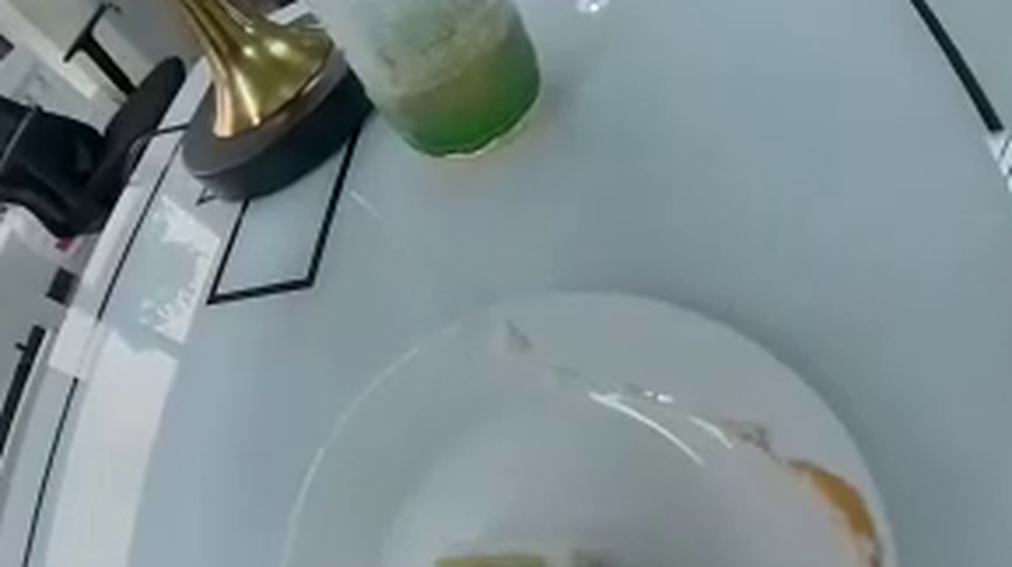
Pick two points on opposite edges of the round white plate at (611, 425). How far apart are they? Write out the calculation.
Real span ~ 6.4 cm
Opposite edges: (593, 549), (604, 294)
Span in the image = sqrt((604 - 593)**2 + (549 - 294)**2) = 255 px
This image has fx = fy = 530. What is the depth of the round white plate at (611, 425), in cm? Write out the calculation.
Distance from the camera = focal length * real span / span in the image = 530 * 6.4 / 255 = 13.3 cm
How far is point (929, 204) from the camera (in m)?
0.126
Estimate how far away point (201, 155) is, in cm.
25.0
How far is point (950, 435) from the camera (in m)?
0.102
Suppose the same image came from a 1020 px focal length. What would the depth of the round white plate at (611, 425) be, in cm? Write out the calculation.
Distance from the camera = focal length * real span / span in the image = 1020 * 6.4 / 255 = 25.6 cm
